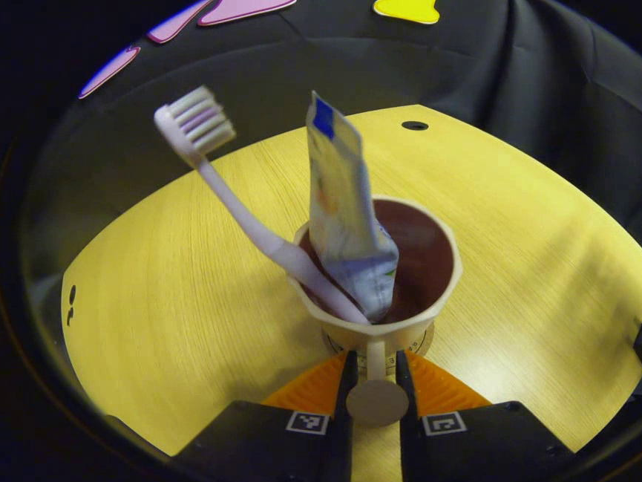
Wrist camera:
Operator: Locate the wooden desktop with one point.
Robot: (186, 273)
